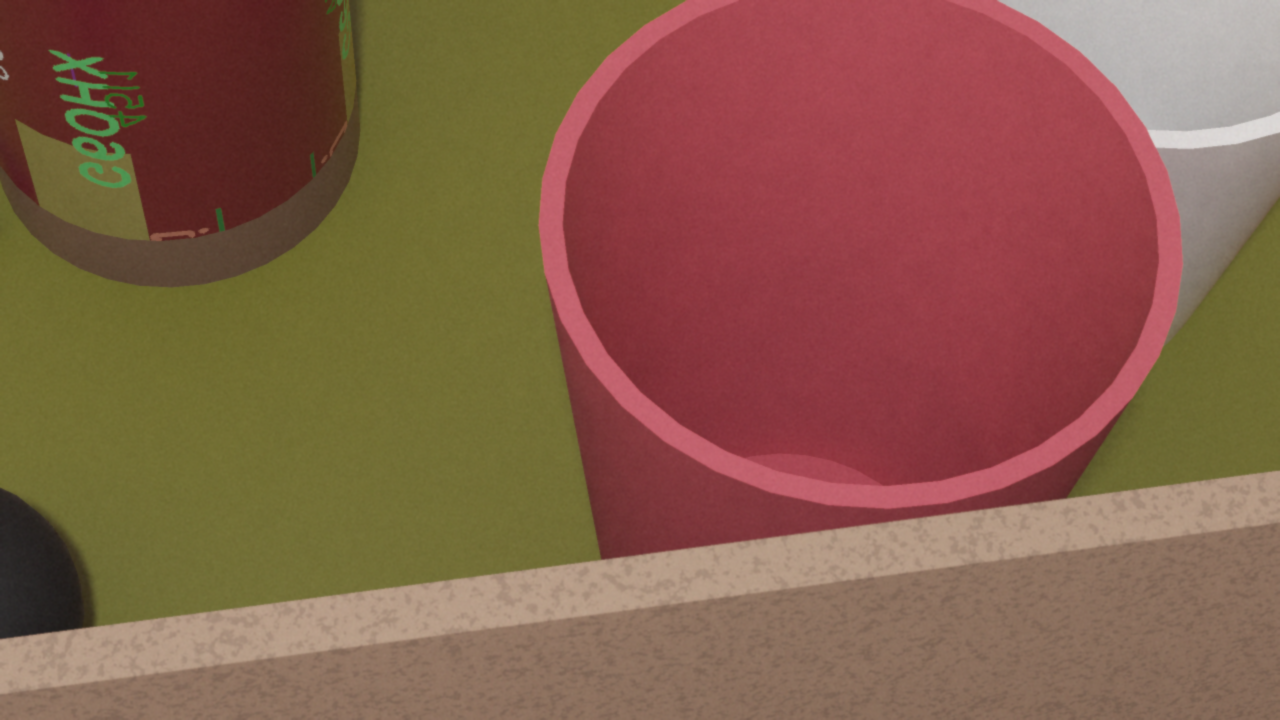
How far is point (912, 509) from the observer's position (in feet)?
1.056

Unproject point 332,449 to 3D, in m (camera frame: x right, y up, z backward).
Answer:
(-0.052, -0.015, -0.451)

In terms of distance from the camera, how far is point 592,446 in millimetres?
357

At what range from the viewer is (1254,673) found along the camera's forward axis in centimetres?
29.2

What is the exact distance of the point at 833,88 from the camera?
37.7 centimetres

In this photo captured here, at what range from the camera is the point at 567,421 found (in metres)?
0.455

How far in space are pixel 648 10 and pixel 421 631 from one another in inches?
10.52

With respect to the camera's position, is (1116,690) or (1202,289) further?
(1202,289)

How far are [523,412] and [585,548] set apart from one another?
2.8 cm

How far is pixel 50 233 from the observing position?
1.517 feet

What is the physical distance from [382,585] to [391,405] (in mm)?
34

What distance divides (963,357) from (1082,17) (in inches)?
3.44

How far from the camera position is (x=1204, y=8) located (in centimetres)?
45.4

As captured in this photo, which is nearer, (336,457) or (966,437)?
(966,437)

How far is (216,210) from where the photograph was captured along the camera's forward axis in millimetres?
449

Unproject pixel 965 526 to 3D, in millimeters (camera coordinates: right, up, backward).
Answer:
(31, -16, -257)

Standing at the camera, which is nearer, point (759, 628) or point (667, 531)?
point (759, 628)
